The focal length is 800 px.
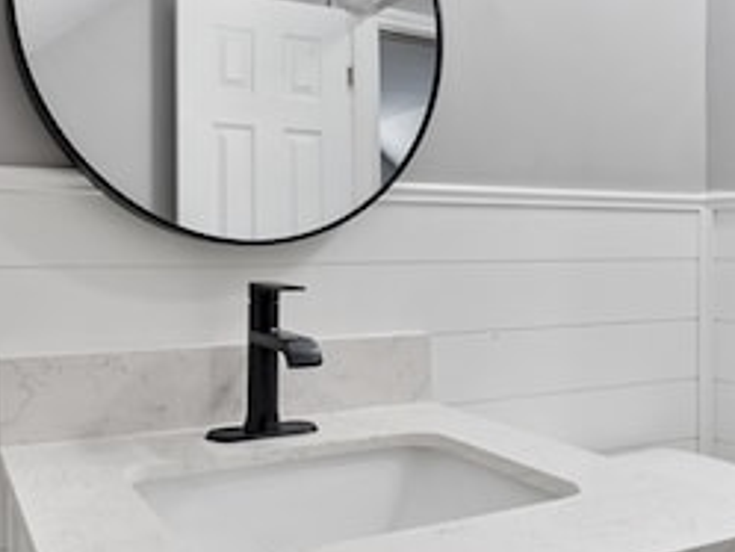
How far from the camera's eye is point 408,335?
1228 millimetres

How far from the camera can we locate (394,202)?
47.8 inches

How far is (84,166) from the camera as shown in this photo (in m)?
0.96

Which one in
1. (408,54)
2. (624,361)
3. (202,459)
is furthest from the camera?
(624,361)

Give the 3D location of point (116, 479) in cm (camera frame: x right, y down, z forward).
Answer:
(-27, 22, 83)

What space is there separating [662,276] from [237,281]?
2.75 ft

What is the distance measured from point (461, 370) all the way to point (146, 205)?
57 centimetres

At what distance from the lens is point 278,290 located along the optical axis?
990 millimetres

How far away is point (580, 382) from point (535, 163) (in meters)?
0.39

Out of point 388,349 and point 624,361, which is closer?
point 388,349

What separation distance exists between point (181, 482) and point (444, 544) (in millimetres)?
352

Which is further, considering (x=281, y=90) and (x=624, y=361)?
(x=624, y=361)

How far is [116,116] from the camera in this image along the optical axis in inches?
38.6

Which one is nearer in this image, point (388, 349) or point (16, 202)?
point (16, 202)

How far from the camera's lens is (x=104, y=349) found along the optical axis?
1.00 meters

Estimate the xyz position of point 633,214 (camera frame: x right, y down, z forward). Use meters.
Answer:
(0.47, -0.11, 1.49)

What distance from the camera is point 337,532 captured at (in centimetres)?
102

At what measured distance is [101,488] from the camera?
799 millimetres

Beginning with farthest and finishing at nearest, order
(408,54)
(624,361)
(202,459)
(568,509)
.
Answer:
(624,361) → (408,54) → (202,459) → (568,509)

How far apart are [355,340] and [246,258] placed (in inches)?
8.1

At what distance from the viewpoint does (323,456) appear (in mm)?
1011

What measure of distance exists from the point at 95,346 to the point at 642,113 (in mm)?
1060

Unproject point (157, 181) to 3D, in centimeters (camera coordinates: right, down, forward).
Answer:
(-28, -12, 101)
